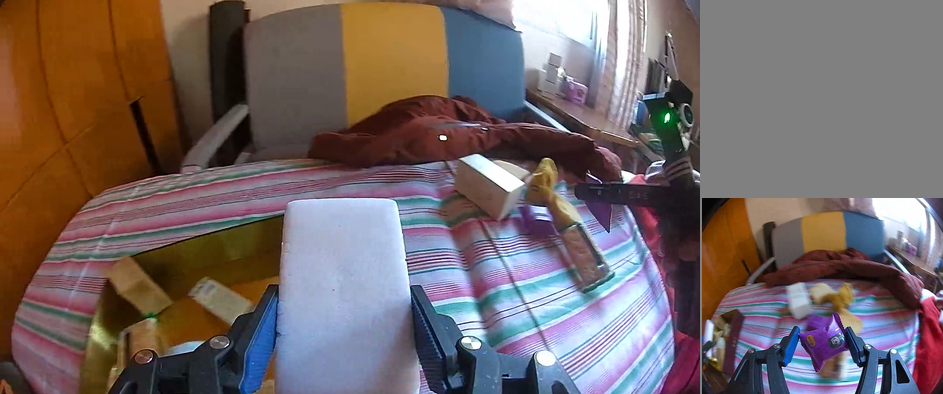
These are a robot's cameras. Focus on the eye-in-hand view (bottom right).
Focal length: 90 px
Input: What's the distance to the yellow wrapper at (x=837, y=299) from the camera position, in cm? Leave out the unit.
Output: 23.5
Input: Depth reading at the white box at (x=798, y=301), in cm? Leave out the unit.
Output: 23.0
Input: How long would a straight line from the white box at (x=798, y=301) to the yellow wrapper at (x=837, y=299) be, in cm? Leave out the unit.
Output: 10.0
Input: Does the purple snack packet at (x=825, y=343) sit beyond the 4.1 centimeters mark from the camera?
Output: yes
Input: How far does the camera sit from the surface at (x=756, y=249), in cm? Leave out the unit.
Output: 95.4
